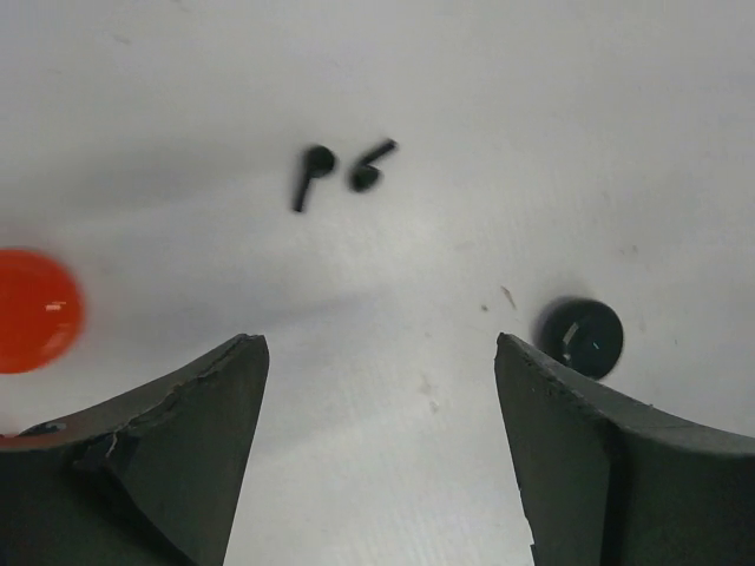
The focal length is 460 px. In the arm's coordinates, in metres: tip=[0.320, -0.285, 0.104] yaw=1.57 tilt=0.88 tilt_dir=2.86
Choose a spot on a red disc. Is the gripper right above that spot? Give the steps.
Red disc: pixel (40, 297)
Going straight down, the gripper lands at: (327, 316)
Error right in the image ≈ -0.116 m
Error up in the image ≈ 0.013 m
Image right, in the arm's axes = (cos(yaw), sin(yaw)) = (cos(1.57), sin(1.57)) = (0.001, 1.000)
Image up, in the arm's axes = (-sin(yaw), cos(yaw)) = (-1.000, 0.001)
Move = error right × image right + error up × image up = -0.116 × (0.001, 1.000) + 0.013 × (-1.000, 0.001) = (-0.013, -0.116) m
Goal = tip + move = (0.320, -0.285) + (-0.013, -0.116) = (0.307, -0.401) m
Distance to move = √((-0.013)² + (-0.116)²) = 0.117 m
Lined up (within 0.02 m)? 0.117 ≥ 0.02, so no
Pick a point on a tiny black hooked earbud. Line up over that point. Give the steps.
Tiny black hooked earbud: pixel (321, 162)
Going straight down, the gripper lands at: (327, 316)
Error right in the image ≈ -0.005 m
Error up in the image ≈ 0.073 m
Image right, in the arm's axes = (cos(yaw), sin(yaw)) = (cos(1.57), sin(1.57)) = (0.001, 1.000)
Image up, in the arm's axes = (-sin(yaw), cos(yaw)) = (-1.000, 0.001)
Move = error right × image right + error up × image up = -0.005 × (0.001, 1.000) + 0.073 × (-1.000, 0.001) = (-0.073, -0.005) m
Goal = tip + move = (0.320, -0.285) + (-0.073, -0.005) = (0.247, -0.290) m
Distance to move = √((-0.073)² + (-0.005)²) = 0.073 m
Lined up already (within 0.02 m)? 0.073 ≥ 0.02, so no
